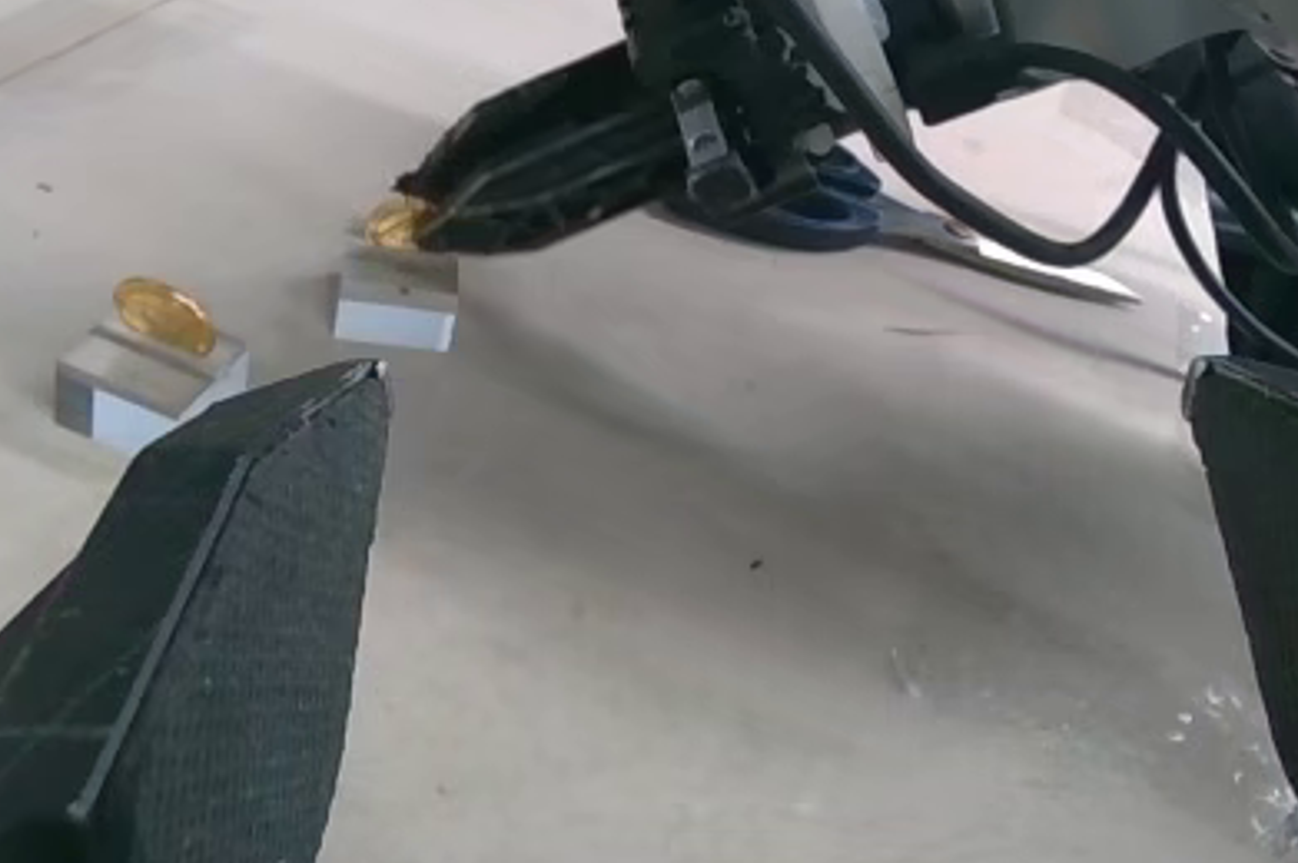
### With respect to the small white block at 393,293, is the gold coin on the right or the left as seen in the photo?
Left

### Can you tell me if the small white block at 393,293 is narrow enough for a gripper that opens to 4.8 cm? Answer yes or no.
Yes

